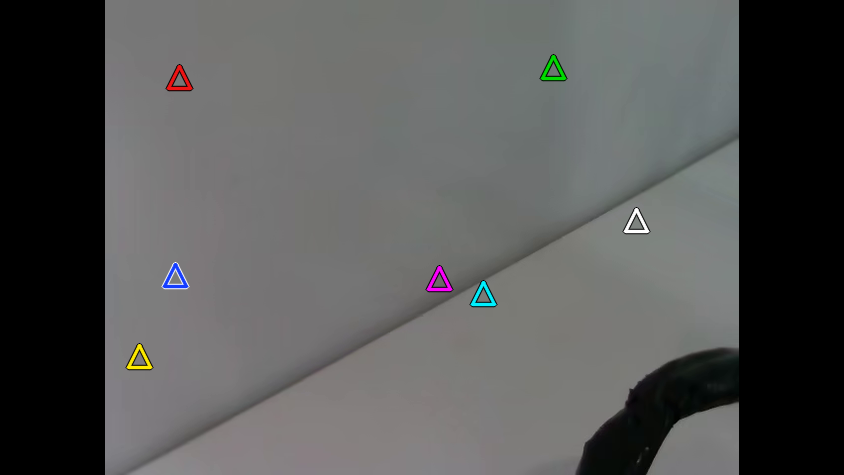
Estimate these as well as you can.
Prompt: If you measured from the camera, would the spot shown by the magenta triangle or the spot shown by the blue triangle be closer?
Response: the spot shown by the blue triangle

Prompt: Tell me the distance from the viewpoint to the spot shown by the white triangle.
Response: 51.0 centimetres

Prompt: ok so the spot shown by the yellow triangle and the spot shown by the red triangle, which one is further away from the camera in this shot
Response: the spot shown by the yellow triangle

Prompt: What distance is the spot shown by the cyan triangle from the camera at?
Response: 46.9 centimetres

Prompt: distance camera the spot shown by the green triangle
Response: 40.2 centimetres

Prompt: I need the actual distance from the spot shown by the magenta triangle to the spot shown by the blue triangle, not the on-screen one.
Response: 19.9 centimetres

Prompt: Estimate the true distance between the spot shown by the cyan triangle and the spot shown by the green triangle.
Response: 17.4 centimetres

